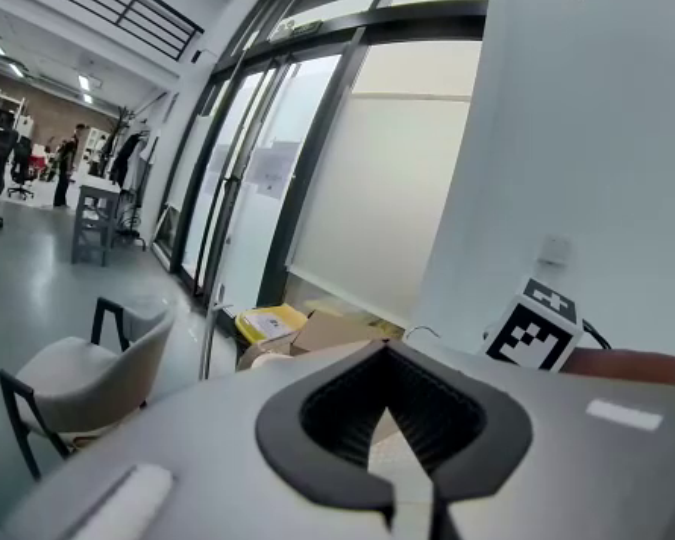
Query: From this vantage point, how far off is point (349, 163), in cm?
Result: Roughly 127.3cm.
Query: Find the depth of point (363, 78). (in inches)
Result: Roughly 48.7in from the viewpoint.
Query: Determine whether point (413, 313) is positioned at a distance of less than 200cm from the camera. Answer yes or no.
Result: yes
